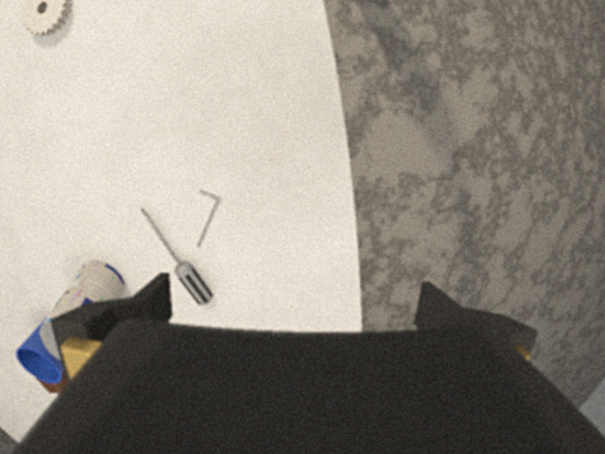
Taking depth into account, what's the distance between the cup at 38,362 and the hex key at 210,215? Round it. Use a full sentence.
From the cup at 38,362 to the hex key at 210,215 it is 36 centimeters.
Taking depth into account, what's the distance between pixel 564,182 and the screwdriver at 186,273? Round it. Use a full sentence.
From pixel 564,182 to the screwdriver at 186,273 it is 162 centimeters.
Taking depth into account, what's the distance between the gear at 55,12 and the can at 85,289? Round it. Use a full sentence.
From the gear at 55,12 to the can at 85,289 it is 29 centimeters.
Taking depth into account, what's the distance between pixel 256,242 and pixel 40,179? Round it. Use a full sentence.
From pixel 256,242 to pixel 40,179 it is 27 centimeters.
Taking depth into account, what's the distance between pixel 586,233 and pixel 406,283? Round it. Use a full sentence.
From pixel 586,233 to pixel 406,283 it is 124 centimeters.
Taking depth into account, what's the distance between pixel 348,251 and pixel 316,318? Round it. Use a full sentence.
From pixel 348,251 to pixel 316,318 it is 11 centimeters.
